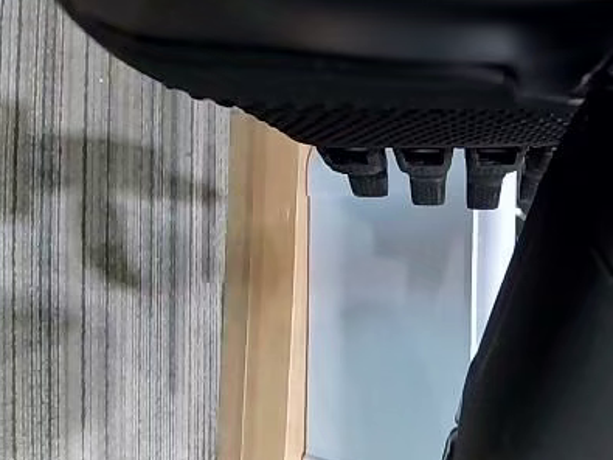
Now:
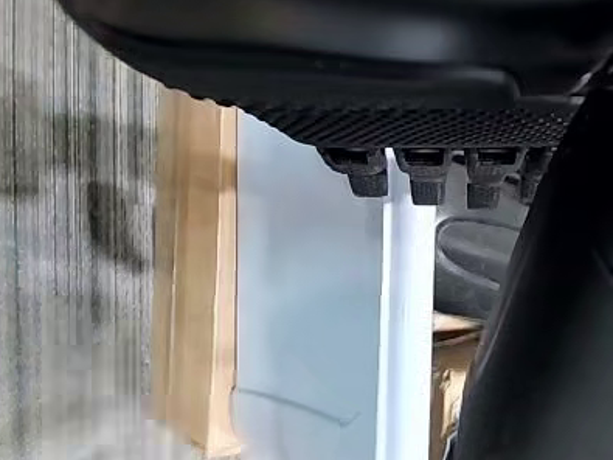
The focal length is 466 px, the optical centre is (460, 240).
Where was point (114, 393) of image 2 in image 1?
[186, 456]
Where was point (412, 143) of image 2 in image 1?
on the gripper
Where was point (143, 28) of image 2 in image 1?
on the gripper
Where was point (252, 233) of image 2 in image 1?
[323, 311]
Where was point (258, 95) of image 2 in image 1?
on the gripper
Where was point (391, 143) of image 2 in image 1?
on the gripper
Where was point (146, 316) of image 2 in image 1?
[214, 383]
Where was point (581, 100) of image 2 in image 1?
on the gripper
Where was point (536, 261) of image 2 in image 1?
on the gripper
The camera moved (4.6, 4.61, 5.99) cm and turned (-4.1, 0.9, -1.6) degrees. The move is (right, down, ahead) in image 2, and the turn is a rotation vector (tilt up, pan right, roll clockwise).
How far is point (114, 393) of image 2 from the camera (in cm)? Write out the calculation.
In image 1: (186, 456)
Lens distortion: small
Corrected for the turn = (186, 456) rotated by (4.1, -0.9, 1.6) degrees = (179, 411)
Disparity in x = 179 - 114 = 65 px
Pixels from centre = 179 - 460 = -281 px
Depth = (focal length * move right - pixels from centre * move ahead) / disparity = (466 * 4.6 - (-281) * 5.99) / 65 = (2143.6 - (-1683.19)) / 65 = 3826.79 / 65 = 58.9 cm
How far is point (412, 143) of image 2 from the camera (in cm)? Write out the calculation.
In image 1: it moves with the camera, so can't triangulate
Estimated depth ≈ 11.4 cm
